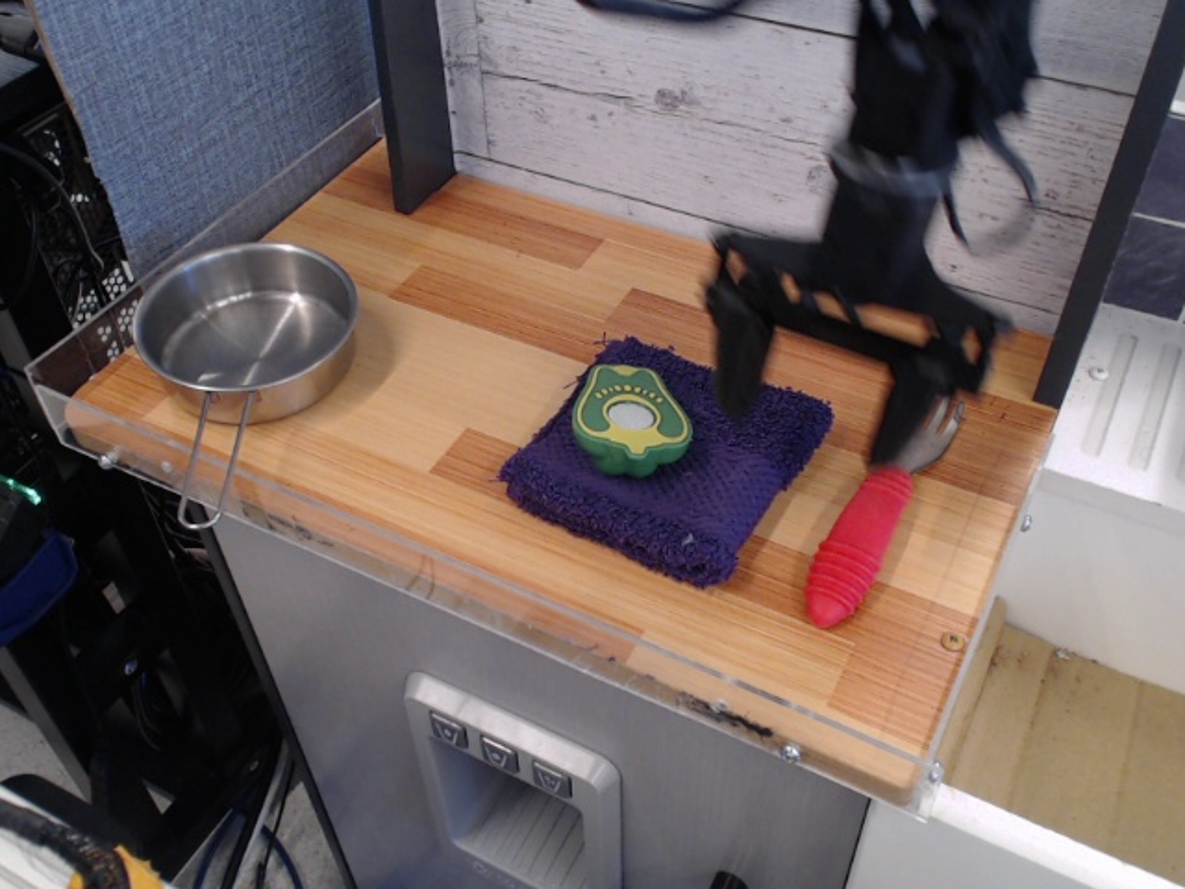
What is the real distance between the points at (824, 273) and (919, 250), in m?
0.032
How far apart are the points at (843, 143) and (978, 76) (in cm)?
5.0
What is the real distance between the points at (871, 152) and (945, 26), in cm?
4.5
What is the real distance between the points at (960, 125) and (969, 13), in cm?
4.8
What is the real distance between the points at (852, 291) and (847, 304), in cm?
0.5
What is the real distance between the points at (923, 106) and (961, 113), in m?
0.014
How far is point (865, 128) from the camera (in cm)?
33.9
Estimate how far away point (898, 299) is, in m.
0.369
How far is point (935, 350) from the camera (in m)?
0.381
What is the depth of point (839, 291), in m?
0.370
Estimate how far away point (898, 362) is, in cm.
38.1
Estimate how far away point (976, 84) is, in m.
0.313
